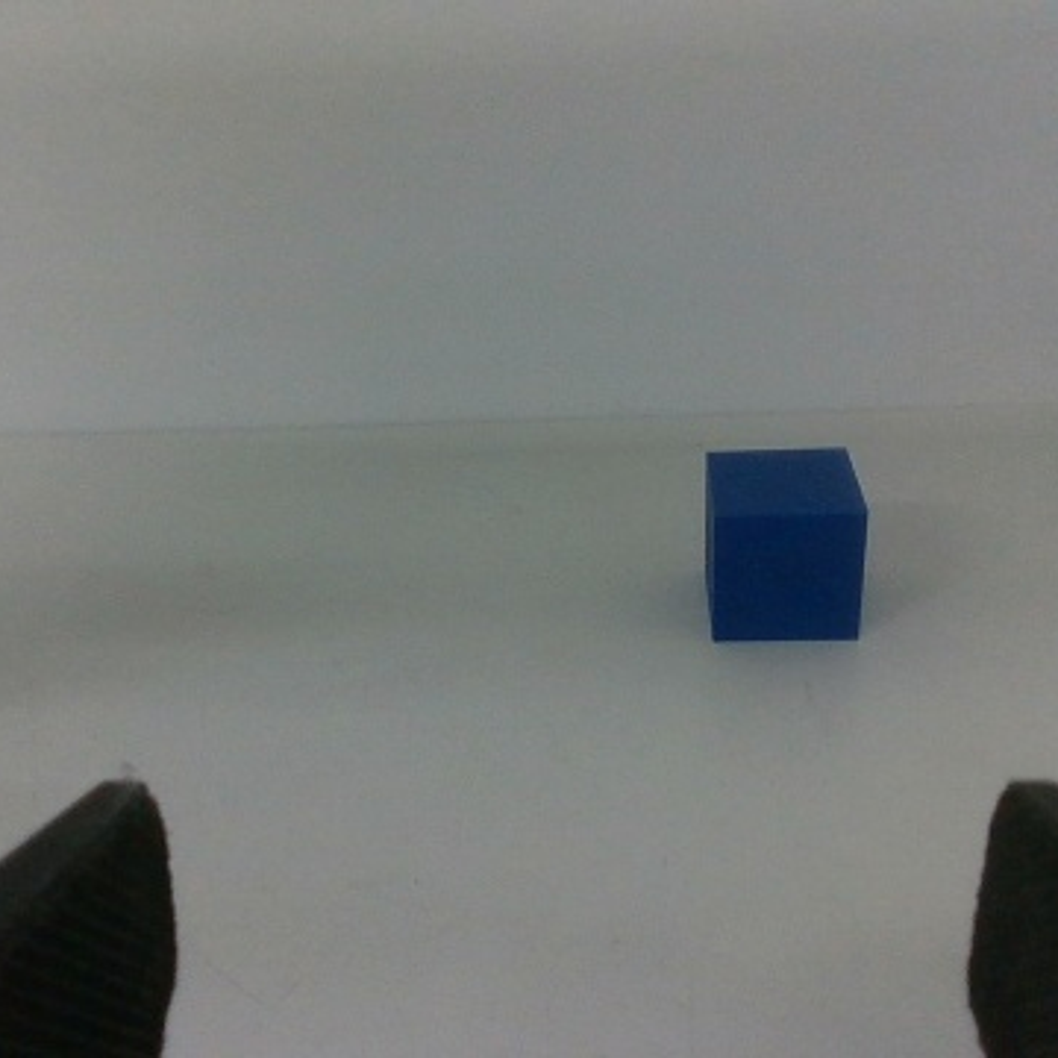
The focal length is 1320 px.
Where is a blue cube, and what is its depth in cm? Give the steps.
Location: (786, 509)
Edge pixels: (786, 451), (786, 639)
Apparent size = 639 − 451 = 188 px
True size ≈ 6.5 cm
Distance from the camera = focal length × true size ÷ apparent size = 1320 × 6.5 ÷ 188 = 45.6 cm
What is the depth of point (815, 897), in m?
0.349
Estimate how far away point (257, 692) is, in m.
0.452
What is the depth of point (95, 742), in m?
0.432
